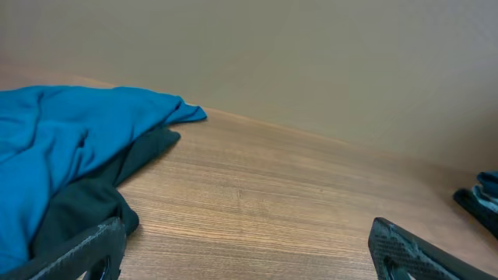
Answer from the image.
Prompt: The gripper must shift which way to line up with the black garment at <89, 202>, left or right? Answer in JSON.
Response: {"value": "left"}

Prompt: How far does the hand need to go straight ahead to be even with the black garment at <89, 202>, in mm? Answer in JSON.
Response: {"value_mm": 124}

